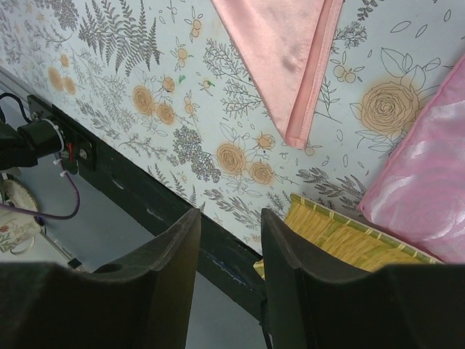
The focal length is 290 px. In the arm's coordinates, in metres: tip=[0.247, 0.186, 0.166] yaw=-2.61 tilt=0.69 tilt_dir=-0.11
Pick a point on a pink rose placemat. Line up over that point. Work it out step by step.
Pink rose placemat: pixel (415, 199)
Going straight down, the gripper lands at: (323, 134)
Offset right in the image ≈ 0.084 m
Offset up in the image ≈ -0.031 m
Image right, in the arm's axes = (cos(yaw), sin(yaw)) = (cos(-2.61), sin(-2.61)) = (-0.862, -0.507)
Image up, in the arm's axes = (-sin(yaw), cos(yaw)) = (0.507, -0.862)
Move = offset right · image right + offset up · image up = 0.084 · (-0.862, -0.507) + (-0.031) · (0.507, -0.862) = (-0.088, -0.016) m
New position = tip + move = (0.247, 0.186) + (-0.088, -0.016) = (0.159, 0.170) m
Length of the move = √((-0.088)² + (-0.016)²) = 0.089 m
Lined up to begin with (within 0.02 m)? 0.089 ≥ 0.02, so no
